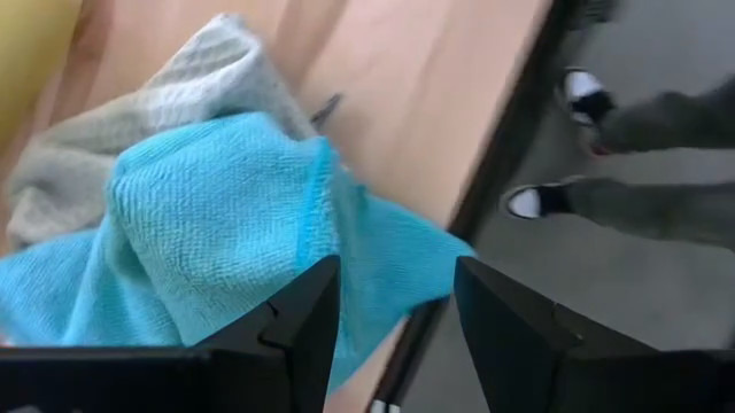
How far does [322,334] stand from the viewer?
0.079 metres

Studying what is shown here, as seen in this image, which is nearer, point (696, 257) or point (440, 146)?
point (440, 146)

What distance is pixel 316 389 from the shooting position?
7.8cm

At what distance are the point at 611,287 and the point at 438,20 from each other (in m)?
1.110

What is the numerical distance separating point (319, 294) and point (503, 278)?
0.044 metres

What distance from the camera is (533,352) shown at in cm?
6.6

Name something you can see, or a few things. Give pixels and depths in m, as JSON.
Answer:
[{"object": "turquoise towel", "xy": [218, 248], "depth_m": 0.122}, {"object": "grey towel", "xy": [86, 158], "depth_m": 0.157}]

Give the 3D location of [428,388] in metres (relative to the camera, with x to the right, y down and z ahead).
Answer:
(0.167, 0.511, 1.058)

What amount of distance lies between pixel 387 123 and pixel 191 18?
11.7cm

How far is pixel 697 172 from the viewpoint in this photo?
1.029 m

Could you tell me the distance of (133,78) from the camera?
194 mm

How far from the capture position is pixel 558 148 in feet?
3.212

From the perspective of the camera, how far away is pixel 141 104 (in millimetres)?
155

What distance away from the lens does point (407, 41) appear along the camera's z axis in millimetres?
208

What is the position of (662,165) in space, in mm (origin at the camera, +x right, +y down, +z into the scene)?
(804, -122, 1014)

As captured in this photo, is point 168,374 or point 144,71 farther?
point 144,71

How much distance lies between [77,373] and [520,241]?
105.7cm

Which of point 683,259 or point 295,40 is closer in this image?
point 295,40
